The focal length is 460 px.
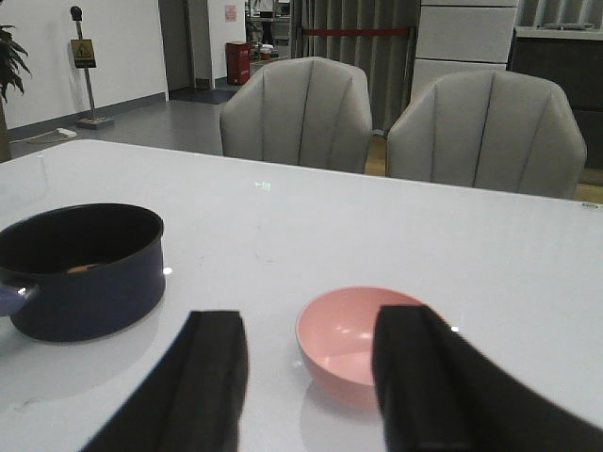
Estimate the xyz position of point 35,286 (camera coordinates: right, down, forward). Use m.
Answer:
(-0.241, 0.065, 0.428)

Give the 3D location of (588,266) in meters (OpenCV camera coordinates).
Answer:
(0.393, 0.069, 0.636)

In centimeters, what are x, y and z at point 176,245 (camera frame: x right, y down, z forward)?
(-17.4, 4.3, 66.4)

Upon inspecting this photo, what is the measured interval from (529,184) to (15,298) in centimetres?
117.2

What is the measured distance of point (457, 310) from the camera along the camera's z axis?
0.537 meters

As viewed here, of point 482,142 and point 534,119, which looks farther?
point 482,142

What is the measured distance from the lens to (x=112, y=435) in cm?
7.5

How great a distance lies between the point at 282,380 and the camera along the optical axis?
0.427m

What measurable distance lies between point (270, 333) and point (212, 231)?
0.262 m

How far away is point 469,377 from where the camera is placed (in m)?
0.089

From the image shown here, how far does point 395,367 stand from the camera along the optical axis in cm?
9.8

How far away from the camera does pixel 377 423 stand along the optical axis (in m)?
0.386

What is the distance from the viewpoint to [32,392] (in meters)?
0.410

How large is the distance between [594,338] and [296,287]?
0.327 metres

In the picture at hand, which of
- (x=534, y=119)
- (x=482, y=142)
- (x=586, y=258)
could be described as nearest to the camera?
(x=586, y=258)

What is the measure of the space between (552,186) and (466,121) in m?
0.282

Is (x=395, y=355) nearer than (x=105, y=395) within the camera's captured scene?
Yes

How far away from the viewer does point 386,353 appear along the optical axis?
4.11 inches

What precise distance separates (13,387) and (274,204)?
18.70 inches

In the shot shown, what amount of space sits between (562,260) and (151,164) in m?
0.781

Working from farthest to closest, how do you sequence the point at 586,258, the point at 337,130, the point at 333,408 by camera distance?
the point at 337,130, the point at 586,258, the point at 333,408

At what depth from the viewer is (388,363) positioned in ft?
0.333

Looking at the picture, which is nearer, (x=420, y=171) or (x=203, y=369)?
(x=203, y=369)
